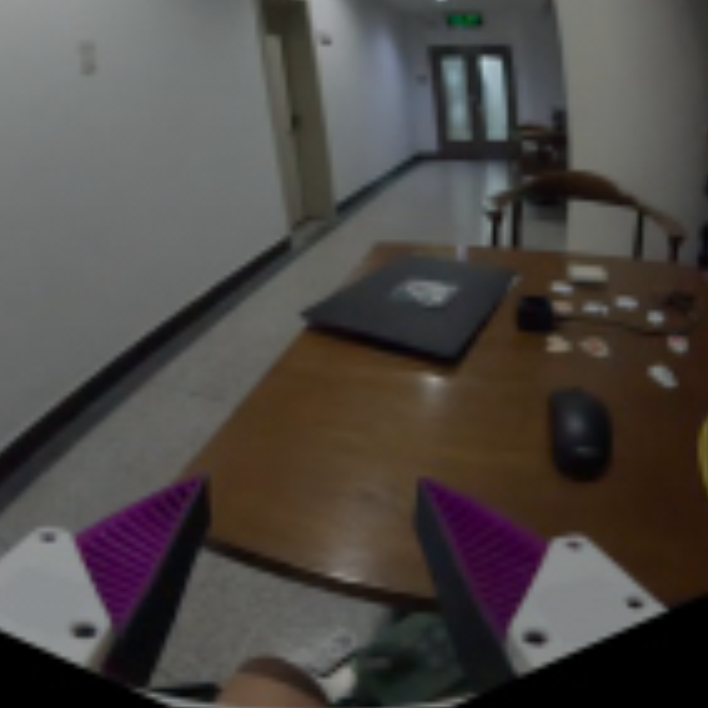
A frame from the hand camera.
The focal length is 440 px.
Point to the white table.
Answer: Not in view
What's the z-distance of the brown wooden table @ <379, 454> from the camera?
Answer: 15.4 inches
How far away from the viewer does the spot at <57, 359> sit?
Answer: 60.7 inches
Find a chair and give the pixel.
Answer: <569, 188>
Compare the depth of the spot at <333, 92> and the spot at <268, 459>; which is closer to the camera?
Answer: The spot at <268, 459>
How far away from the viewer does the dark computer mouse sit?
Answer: 13.6 inches
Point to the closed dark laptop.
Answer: <414, 308>
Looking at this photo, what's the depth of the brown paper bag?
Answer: No brown paper bag in view
